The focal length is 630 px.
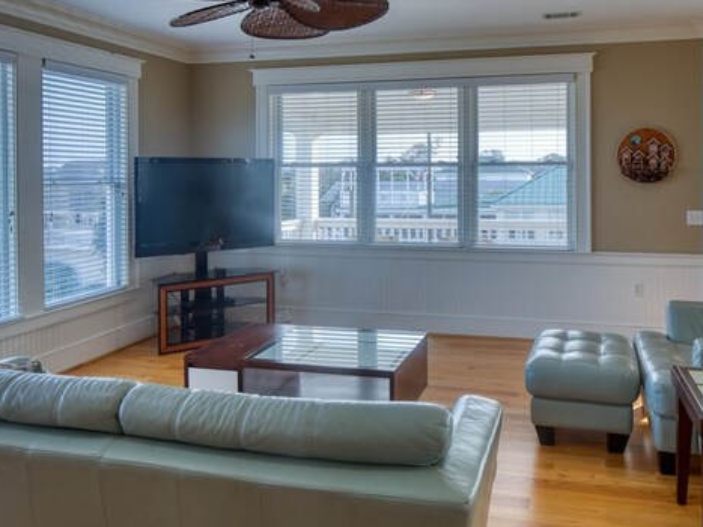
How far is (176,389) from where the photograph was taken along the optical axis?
177 centimetres

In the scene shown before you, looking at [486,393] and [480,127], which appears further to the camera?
[480,127]

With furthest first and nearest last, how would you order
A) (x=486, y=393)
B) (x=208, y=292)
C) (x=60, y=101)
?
(x=208, y=292) → (x=60, y=101) → (x=486, y=393)

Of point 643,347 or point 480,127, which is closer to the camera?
point 643,347

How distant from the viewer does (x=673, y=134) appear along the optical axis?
482cm

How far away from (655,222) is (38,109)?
15.3ft

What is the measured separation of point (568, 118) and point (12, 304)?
14.3 feet

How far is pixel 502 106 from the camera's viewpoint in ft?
17.2

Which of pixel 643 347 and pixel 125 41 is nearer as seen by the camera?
pixel 643 347

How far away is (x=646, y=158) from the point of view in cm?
484

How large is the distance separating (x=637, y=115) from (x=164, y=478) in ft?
15.2

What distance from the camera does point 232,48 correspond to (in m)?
5.90

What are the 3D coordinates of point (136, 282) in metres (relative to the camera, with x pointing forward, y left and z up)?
(5.55, 1.82, -0.16)

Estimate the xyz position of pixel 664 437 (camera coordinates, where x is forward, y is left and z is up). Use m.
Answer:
(2.73, -1.40, -0.78)

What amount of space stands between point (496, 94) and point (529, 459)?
3291 millimetres

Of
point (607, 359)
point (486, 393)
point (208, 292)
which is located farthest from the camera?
point (208, 292)

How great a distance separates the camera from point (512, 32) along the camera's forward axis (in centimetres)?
505

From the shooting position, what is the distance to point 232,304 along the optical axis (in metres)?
5.46

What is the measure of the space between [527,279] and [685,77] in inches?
80.0

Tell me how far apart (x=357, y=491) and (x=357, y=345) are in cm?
223

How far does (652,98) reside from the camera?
485 cm

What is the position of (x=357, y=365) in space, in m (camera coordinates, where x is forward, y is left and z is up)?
(3.27, -0.03, -0.52)

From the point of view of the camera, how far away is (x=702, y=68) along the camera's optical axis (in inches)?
185
